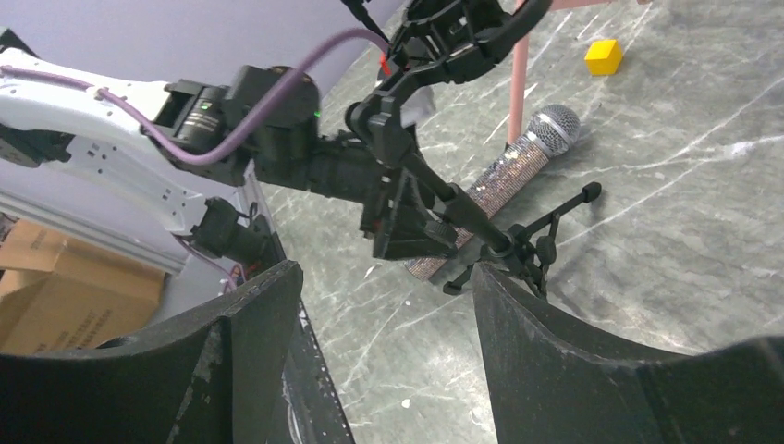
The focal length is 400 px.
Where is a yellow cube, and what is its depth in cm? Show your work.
Pixel: (606, 55)
Edges: (585, 57), (622, 57)
Apparent span = 622 - 585 = 37 px
Actual span ~ 3.8 cm
Distance from the camera = focal length * actual span / apparent span = 400 * 3.8 / 37 = 41.1 cm
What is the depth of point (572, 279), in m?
0.351
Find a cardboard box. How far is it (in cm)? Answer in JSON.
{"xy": [79, 293], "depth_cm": 83.9}
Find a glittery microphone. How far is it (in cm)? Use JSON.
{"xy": [548, 139], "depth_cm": 39.0}
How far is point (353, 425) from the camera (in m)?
0.426
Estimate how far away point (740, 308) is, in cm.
26.8
